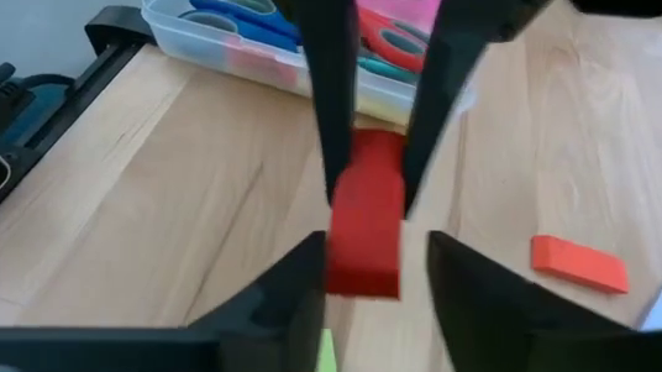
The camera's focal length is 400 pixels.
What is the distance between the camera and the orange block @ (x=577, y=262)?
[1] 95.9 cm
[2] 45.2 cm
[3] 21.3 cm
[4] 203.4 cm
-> 3
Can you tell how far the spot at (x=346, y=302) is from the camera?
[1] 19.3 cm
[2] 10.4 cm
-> 1
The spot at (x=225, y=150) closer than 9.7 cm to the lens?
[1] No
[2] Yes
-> 1
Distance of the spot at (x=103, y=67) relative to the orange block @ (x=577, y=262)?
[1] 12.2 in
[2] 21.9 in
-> 1
